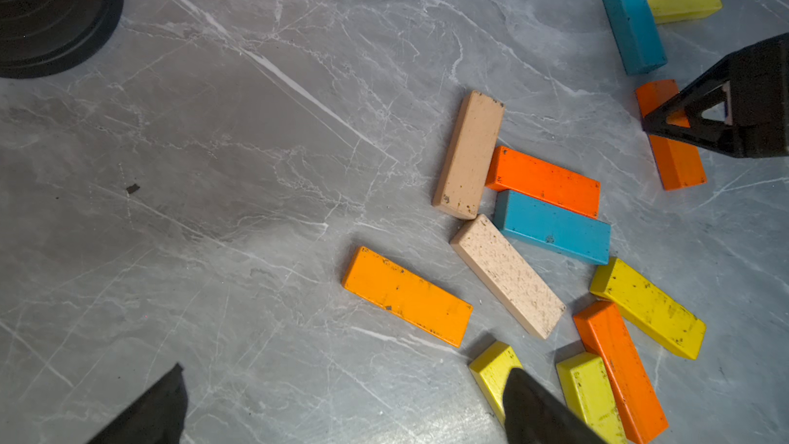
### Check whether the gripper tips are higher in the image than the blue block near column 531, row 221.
No.

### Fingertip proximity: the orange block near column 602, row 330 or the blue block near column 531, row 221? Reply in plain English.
Closest is the blue block.

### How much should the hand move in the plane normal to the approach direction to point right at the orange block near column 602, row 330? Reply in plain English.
You'd move 7.3 inches right and 3.8 inches down.

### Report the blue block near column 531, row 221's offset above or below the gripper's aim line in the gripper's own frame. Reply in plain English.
Move 1.2 inches down.

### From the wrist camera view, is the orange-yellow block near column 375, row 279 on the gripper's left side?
No.

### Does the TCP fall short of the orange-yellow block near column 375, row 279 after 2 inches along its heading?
Yes.

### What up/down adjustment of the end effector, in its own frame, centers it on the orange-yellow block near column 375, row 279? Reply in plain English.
Go 1.9 inches down.

